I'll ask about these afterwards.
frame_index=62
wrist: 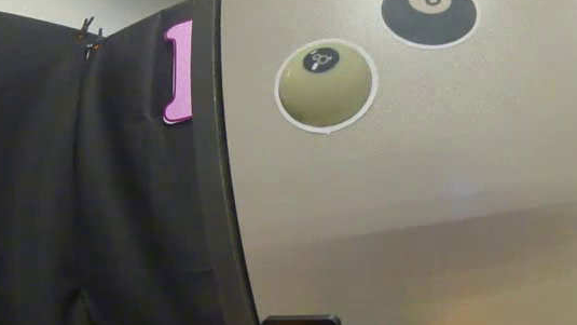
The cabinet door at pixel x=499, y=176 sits 0.115 meters from the camera.
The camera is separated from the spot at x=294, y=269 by 0.138 meters.
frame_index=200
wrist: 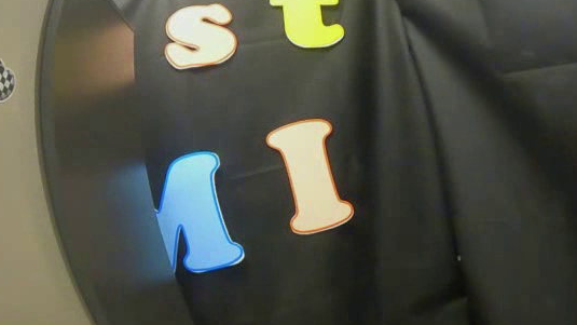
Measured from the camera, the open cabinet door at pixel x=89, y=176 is 0.355 meters away.
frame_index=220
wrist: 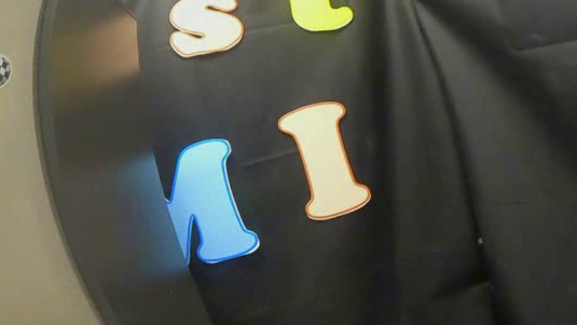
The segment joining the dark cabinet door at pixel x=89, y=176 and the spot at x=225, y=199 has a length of 0.434 meters.
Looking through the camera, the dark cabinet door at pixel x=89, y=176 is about 0.323 meters away.
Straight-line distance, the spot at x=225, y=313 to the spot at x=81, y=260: 0.536 meters.
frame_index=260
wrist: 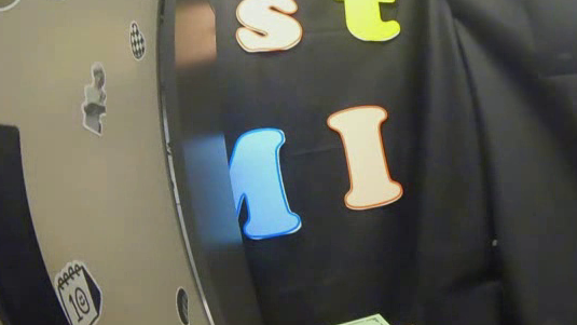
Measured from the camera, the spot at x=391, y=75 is 0.890 meters away.
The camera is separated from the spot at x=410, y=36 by 0.906 meters.
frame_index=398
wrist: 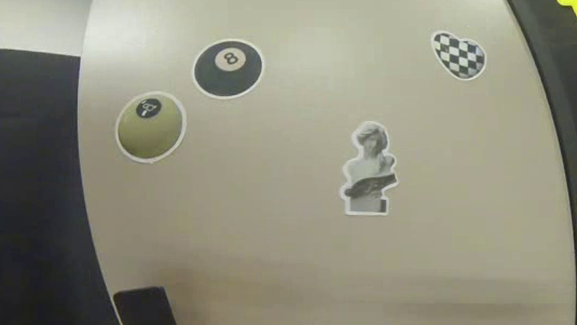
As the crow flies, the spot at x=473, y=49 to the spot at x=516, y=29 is 0.062 meters.
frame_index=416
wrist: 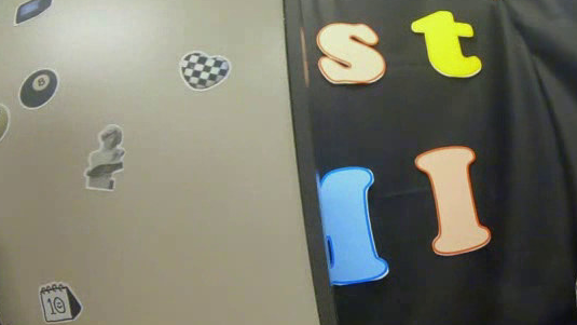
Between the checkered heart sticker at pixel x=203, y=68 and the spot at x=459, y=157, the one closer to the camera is the checkered heart sticker at pixel x=203, y=68.
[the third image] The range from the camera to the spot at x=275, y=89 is 0.796 meters.
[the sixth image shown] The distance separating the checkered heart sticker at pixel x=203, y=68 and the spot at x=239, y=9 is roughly 0.091 meters.
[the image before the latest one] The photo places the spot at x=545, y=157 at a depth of 0.237 meters.
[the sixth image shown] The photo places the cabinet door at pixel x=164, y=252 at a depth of 0.332 meters.
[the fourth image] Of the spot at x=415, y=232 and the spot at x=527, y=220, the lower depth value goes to the spot at x=527, y=220.
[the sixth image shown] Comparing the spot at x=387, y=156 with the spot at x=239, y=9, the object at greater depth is the spot at x=387, y=156.
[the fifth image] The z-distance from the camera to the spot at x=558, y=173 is 0.233 meters.
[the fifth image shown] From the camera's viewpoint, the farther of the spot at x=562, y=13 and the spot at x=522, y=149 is the spot at x=562, y=13.
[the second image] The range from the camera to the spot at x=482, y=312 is 0.695 meters.
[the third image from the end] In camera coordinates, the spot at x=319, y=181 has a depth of 0.851 meters.
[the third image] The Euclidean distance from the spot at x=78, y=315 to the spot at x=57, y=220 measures 0.090 meters.
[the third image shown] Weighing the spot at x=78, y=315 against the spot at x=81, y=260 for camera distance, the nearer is the spot at x=78, y=315.
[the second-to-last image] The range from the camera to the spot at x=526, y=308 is 0.218 meters.
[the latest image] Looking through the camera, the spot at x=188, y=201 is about 0.335 meters away.
